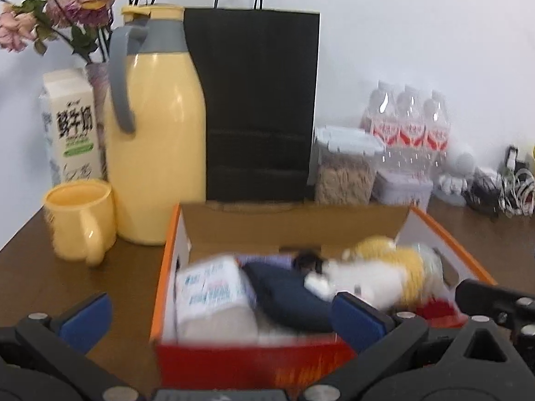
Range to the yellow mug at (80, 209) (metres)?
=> The camera is 0.394 metres from the yellow mug at (80, 209).
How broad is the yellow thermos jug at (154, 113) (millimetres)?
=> Somewhere near 134 millimetres.
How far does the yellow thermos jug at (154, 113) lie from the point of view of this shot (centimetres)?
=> It's 39.7 centimetres away.
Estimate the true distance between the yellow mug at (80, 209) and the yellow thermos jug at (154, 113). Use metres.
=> I get 0.146 metres.
